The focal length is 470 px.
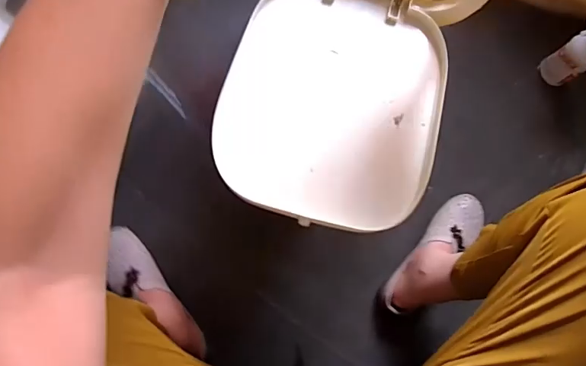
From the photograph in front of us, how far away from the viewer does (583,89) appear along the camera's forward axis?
878mm

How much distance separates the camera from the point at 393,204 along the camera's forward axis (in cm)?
37.5

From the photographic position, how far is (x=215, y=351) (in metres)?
0.71

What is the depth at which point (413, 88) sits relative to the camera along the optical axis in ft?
1.33

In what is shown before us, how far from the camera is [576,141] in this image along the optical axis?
910 millimetres

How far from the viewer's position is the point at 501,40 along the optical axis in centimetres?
90.2

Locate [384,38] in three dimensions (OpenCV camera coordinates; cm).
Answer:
(8.2, -13.6, 41.7)

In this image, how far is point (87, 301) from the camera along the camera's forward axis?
0.18m

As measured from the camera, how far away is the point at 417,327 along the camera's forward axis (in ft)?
2.50

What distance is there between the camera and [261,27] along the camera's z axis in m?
0.39
